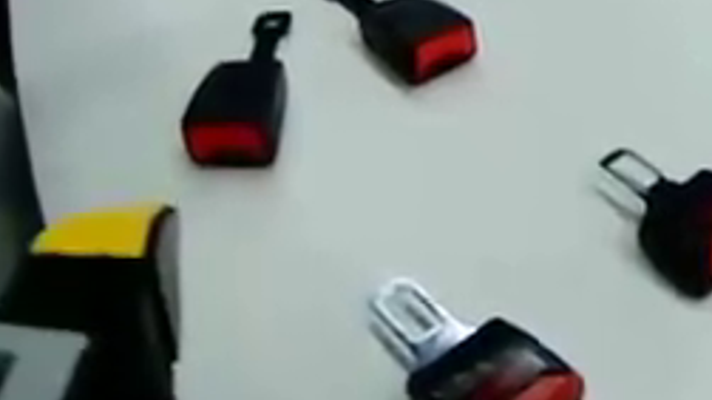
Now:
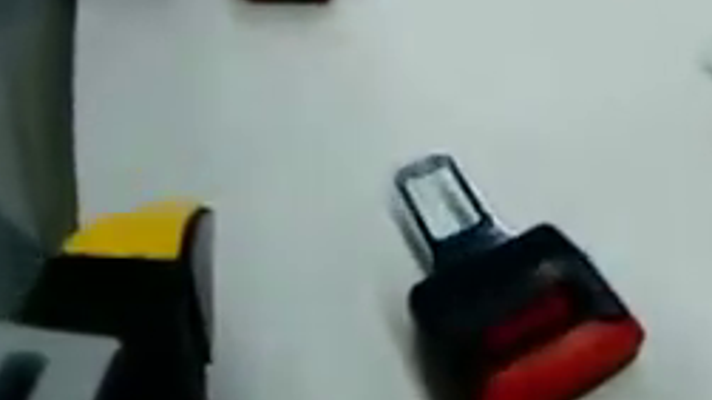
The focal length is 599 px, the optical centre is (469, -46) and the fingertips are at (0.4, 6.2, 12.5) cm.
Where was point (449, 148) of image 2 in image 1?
[406, 278]
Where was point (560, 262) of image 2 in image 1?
[512, 341]
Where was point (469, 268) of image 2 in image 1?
[445, 357]
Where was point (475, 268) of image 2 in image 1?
[449, 356]
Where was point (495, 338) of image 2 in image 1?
[477, 399]
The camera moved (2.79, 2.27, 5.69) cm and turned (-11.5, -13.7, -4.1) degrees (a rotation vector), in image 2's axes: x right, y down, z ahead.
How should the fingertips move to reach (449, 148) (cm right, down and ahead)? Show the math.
Same point in image 1: (406, 278)
Lens distortion: too large to triangulate
Depth by eye ~ 20.0 cm
Right of the camera ~ -0.7 cm
Down from the camera ~ 6.7 cm
Offset = (right, down, depth) - fingertips = (-0.7, 6.7, 20.0) - (0.4, 6.2, 12.5) = (-1.1, 0.5, 7.5) cm
If I closed now, would that point be between the fingertips? no
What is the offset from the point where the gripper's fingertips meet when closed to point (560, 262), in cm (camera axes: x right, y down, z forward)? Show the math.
Same point in image 1: (512, 341)
Lens distortion: too large to triangulate
Depth by eye ~ 13.4 cm
Right of the camera ~ 2.3 cm
Down from the camera ~ 7.7 cm
Offset = (right, down, depth) - fingertips = (2.3, 7.7, 13.4) - (0.4, 6.2, 12.5) = (1.9, 1.5, 0.9) cm
If I closed now, would that point be between the fingertips? maybe
